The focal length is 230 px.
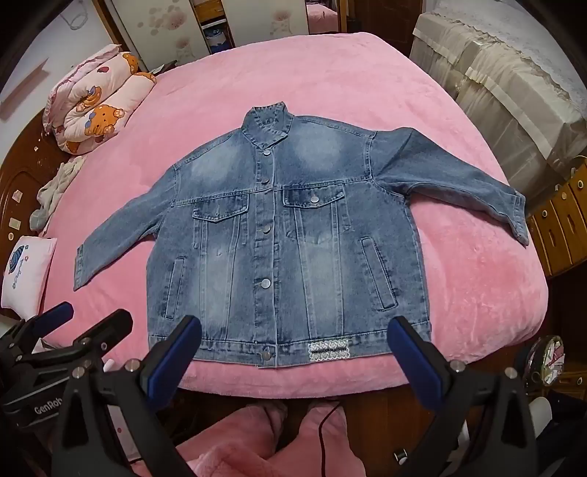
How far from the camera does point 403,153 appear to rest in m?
0.434

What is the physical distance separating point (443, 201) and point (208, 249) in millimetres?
516

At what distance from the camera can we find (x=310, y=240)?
0.414 metres

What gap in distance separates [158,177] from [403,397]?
3.967 ft

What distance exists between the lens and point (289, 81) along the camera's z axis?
0.667m

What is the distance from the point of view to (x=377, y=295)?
1.190 ft

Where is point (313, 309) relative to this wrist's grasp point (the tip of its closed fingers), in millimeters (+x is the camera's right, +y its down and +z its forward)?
(30, 59, 241)

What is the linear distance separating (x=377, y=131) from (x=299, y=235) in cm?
36.0

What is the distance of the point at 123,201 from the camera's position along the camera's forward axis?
552 millimetres

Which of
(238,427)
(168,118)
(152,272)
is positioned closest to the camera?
(238,427)

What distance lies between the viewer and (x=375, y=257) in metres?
0.385

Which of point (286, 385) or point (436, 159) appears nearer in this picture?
point (286, 385)

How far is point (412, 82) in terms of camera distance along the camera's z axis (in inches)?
23.51

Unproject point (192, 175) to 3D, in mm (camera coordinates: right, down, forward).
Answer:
(-267, -202, 523)

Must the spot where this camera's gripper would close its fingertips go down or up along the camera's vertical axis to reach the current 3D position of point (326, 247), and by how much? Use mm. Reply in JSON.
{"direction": "up", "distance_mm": 47}

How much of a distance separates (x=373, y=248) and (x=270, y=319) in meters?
0.220

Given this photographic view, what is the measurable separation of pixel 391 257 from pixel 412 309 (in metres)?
0.102

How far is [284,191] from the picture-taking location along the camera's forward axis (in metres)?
0.463

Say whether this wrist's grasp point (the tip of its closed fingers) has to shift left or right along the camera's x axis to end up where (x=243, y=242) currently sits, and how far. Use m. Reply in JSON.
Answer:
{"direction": "left", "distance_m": 0.103}

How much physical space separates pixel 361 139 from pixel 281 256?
1.161 feet

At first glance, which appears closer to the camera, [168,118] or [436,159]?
[436,159]

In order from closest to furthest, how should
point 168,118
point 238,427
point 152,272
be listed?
point 238,427
point 152,272
point 168,118

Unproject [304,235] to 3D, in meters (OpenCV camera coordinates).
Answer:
(0.019, -0.033, 0.421)

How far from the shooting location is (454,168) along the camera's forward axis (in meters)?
0.427

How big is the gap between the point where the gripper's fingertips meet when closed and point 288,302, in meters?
0.255

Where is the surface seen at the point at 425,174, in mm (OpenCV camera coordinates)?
(298, -180, 429)

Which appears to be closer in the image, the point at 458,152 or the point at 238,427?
the point at 238,427
